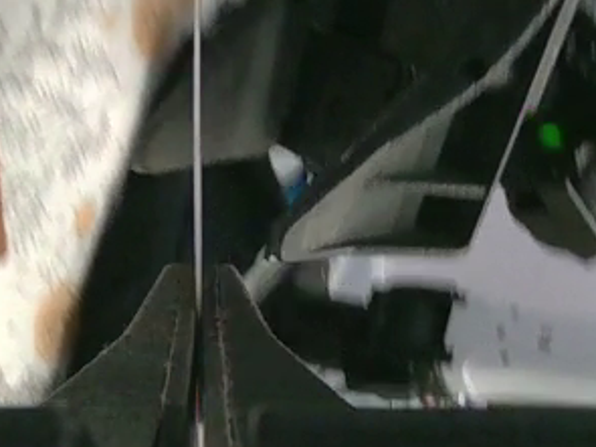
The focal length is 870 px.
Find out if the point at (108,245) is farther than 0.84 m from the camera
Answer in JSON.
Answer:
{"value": false}
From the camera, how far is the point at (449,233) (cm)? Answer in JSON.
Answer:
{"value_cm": 29.4}
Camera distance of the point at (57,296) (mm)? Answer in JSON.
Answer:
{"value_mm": 429}
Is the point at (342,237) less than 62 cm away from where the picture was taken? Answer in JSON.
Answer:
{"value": true}
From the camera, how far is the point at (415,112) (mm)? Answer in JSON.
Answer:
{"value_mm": 263}
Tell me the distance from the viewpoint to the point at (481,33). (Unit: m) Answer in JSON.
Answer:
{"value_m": 0.267}
